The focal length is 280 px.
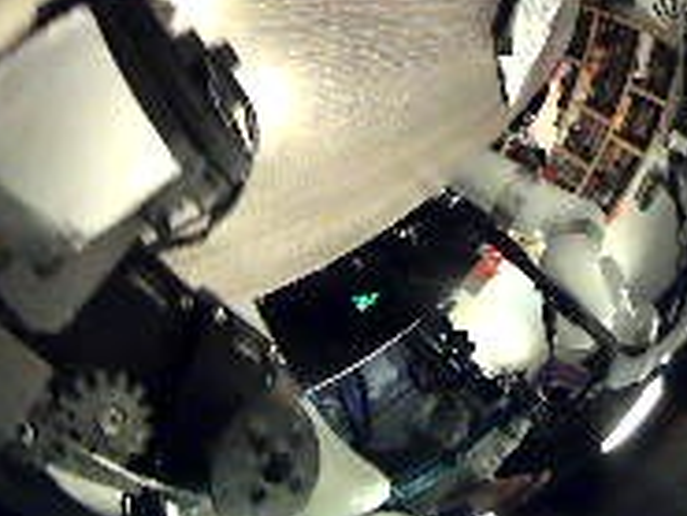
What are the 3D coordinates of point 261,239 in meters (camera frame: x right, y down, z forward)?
(-0.044, -0.009, 0.160)

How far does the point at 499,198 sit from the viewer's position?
45.1 centimetres

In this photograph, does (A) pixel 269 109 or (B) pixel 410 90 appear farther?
(B) pixel 410 90

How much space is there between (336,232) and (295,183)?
0.076 meters

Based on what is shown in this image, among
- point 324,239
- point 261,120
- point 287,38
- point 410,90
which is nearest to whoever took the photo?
point 287,38

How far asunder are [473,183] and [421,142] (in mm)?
314

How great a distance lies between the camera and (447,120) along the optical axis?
20.4cm

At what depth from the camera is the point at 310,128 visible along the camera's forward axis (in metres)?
0.114

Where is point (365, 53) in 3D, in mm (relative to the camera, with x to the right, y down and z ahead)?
(14, -82, 100)

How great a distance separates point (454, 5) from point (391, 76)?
2.52 inches

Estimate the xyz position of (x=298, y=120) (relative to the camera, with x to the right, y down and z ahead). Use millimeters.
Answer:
(-17, -54, 106)

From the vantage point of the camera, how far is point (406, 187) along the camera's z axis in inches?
9.28

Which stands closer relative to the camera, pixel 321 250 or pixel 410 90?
pixel 410 90

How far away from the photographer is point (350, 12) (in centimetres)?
7.9

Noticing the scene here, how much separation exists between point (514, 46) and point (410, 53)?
131 mm

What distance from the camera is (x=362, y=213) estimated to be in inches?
8.42

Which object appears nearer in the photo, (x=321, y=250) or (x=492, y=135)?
(x=321, y=250)

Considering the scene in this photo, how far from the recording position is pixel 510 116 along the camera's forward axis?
35.8 cm

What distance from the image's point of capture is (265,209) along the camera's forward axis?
140 mm

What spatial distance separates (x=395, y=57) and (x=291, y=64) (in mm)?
62

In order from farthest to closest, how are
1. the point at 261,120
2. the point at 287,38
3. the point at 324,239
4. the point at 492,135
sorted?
the point at 492,135 > the point at 324,239 > the point at 261,120 > the point at 287,38

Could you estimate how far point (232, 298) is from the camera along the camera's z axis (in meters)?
0.200

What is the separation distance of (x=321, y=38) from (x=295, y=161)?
0.058m
